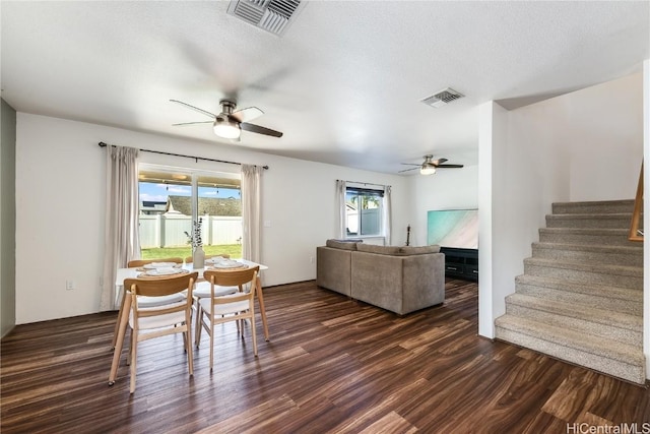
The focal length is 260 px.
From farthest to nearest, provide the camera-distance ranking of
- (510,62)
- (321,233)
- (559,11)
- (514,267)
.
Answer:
(321,233), (514,267), (510,62), (559,11)

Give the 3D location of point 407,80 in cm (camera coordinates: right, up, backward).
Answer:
(76, 125, -241)

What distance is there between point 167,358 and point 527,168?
4.52 meters

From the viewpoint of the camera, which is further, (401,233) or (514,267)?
(401,233)

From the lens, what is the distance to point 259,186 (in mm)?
4918

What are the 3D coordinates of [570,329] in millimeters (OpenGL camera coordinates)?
(2373, -1091, -2525)

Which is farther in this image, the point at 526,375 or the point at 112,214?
the point at 112,214

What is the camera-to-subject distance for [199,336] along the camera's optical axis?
267 centimetres

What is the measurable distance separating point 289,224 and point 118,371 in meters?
3.51

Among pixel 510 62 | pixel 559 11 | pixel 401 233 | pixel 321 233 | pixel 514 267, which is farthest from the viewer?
pixel 401 233

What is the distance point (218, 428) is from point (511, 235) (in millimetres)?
3370

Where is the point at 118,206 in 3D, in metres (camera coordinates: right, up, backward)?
(-2.88, 0.14, -3.63)

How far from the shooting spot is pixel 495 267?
284cm

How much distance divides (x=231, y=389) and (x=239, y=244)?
3178 mm

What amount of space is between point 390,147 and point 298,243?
8.57 ft

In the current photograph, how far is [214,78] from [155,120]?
5.05 ft

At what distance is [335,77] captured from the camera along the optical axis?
7.73 feet

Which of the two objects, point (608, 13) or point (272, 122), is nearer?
point (608, 13)

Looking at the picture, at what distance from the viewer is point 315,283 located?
538 cm

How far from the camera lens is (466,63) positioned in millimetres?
2135

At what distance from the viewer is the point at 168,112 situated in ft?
10.2

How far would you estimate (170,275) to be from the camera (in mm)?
2264

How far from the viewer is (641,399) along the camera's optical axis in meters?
1.84
